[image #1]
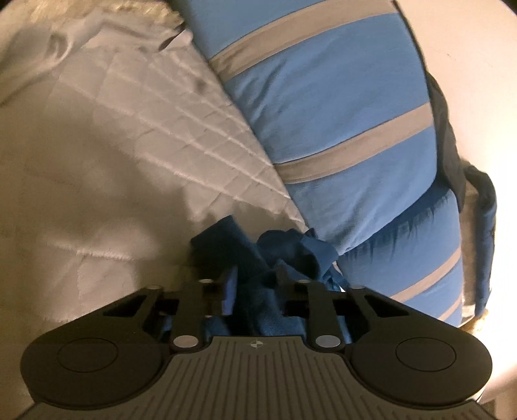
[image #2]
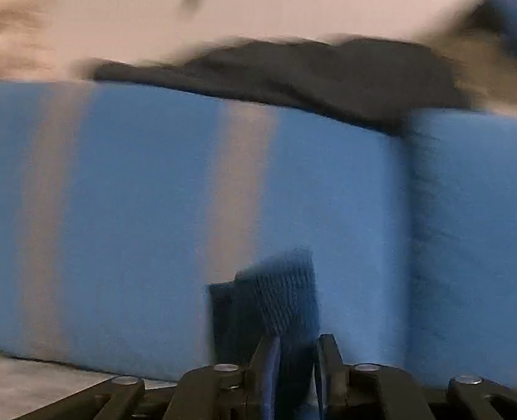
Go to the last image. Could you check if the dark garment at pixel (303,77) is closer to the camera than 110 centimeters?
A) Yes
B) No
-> A
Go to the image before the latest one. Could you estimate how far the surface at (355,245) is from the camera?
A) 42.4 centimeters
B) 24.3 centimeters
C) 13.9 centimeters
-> A
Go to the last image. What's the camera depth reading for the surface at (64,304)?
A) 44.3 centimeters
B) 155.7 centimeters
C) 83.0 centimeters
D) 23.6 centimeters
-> A
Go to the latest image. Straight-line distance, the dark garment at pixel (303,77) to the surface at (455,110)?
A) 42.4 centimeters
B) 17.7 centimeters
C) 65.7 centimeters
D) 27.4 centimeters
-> B
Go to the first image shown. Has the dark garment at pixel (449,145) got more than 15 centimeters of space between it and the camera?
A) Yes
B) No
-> A
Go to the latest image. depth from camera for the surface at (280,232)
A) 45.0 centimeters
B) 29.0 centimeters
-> A
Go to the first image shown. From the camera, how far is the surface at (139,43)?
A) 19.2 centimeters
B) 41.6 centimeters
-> A
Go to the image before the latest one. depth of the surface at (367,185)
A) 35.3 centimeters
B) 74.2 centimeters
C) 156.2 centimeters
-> A
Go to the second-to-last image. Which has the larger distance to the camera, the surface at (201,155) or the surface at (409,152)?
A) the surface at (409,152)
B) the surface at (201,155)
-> A
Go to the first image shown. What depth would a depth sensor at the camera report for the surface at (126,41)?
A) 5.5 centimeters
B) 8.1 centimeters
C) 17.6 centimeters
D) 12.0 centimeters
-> C
